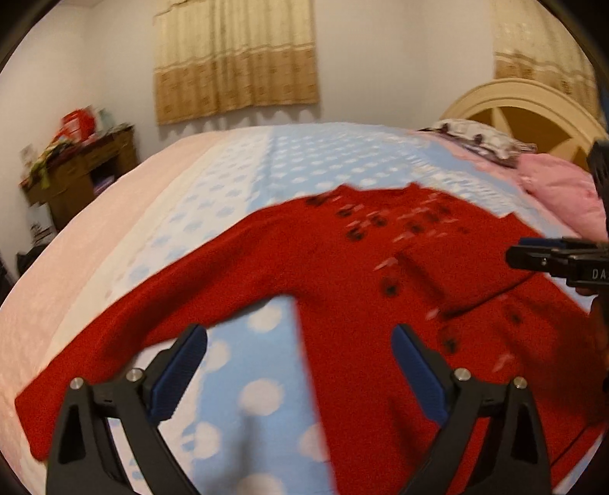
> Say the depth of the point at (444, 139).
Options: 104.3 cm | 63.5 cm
104.3 cm
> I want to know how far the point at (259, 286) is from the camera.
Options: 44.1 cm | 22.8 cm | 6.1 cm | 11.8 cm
22.8 cm
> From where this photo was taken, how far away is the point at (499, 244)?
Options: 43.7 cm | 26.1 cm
26.1 cm
